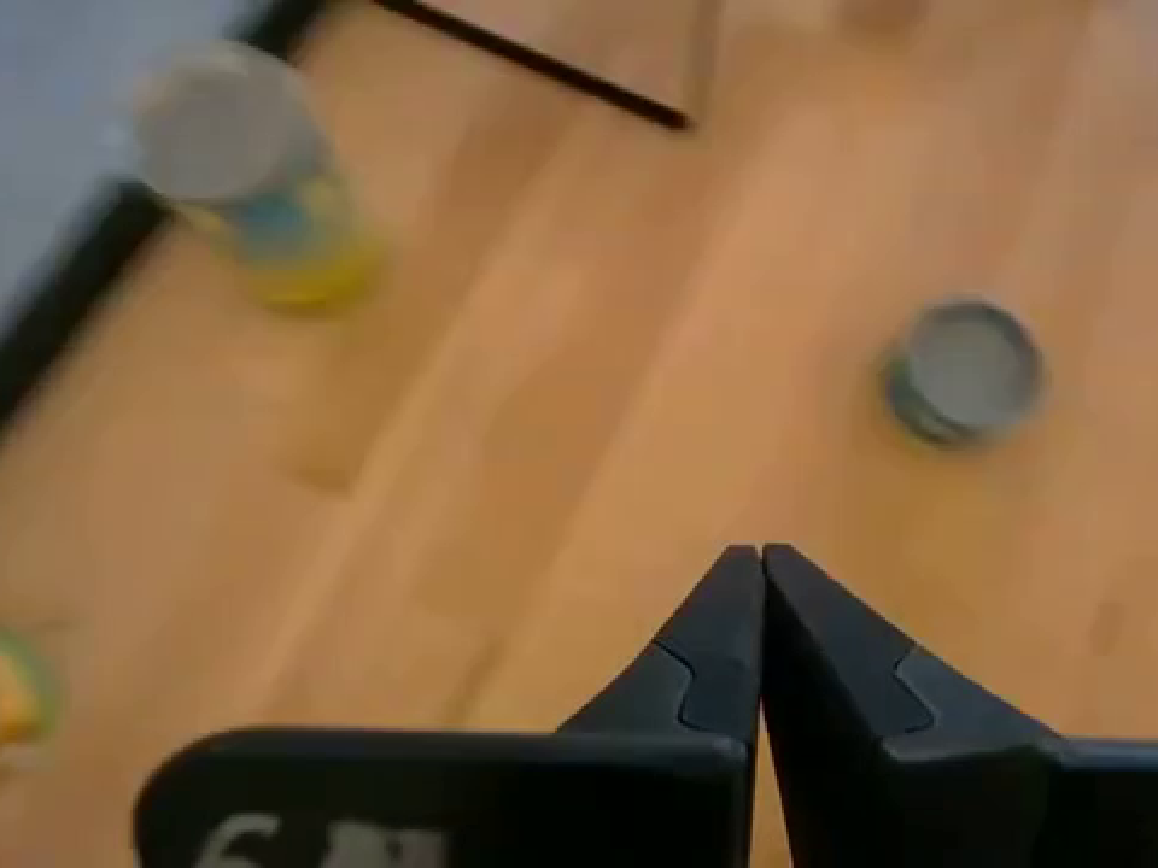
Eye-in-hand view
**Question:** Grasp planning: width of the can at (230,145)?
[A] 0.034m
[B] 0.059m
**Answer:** B

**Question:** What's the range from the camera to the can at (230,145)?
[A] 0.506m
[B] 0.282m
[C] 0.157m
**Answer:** B

